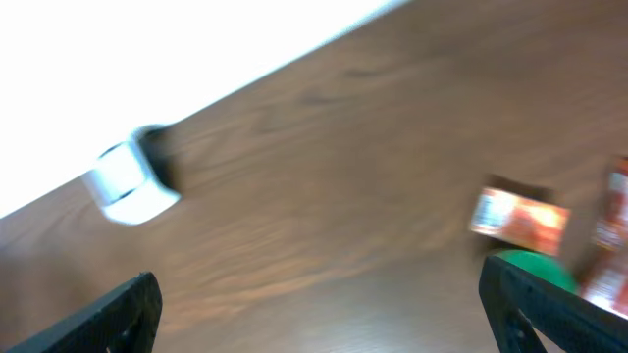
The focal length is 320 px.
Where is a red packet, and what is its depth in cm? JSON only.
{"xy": [517, 220], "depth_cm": 35.4}
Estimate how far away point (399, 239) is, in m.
0.41
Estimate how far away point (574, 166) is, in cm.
36.2
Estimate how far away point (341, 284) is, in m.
0.43
